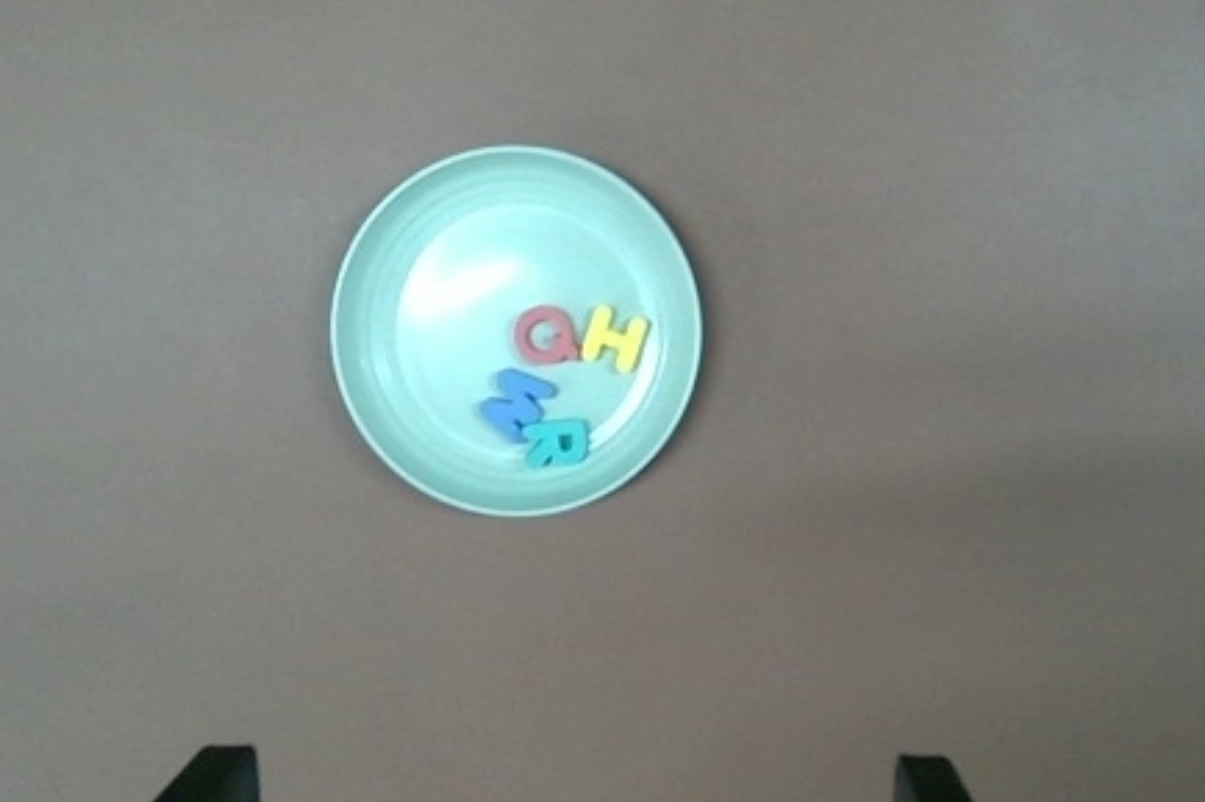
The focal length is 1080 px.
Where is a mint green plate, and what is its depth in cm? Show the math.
Position in the image: (501, 231)
Endpoints: (331, 331), (701, 331)
Span in the image = 701 − 331 = 370 px
True span ≈ 19.9 cm
Distance = focal length × true span / span in the image = 1080 × 19.9 / 370 = 58.1 cm
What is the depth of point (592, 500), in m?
0.61
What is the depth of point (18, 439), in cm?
61.0
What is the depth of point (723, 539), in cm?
61.8
